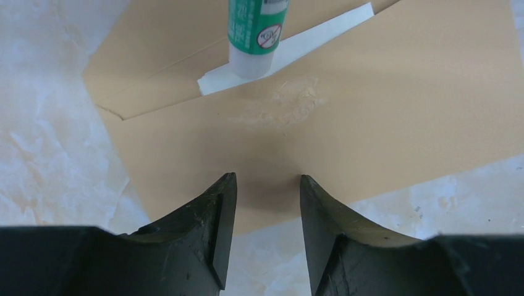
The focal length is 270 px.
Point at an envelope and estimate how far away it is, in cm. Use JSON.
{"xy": [390, 112], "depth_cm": 13.7}
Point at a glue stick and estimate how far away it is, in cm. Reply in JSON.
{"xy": [257, 15], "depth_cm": 8.1}
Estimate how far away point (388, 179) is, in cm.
14.4
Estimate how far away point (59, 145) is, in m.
0.18
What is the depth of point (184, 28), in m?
0.15
